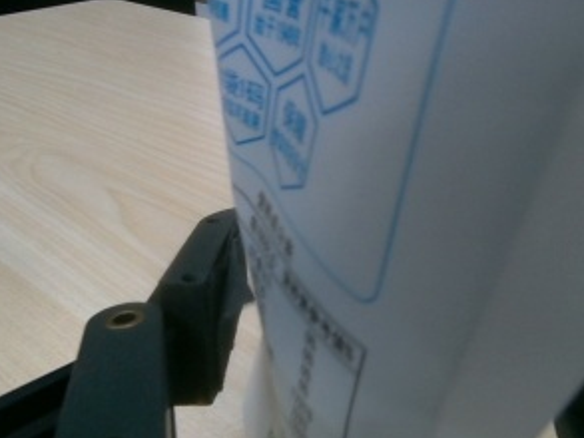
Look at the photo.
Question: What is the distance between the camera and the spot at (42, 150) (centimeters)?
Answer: 30.1cm.

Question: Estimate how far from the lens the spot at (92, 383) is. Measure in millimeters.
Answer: 62mm.

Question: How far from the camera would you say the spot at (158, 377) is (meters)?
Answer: 0.064m.

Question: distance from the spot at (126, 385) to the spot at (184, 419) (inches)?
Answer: 4.0in.

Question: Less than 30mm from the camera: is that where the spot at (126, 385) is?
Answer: No.

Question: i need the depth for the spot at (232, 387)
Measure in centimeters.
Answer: 16.1cm.

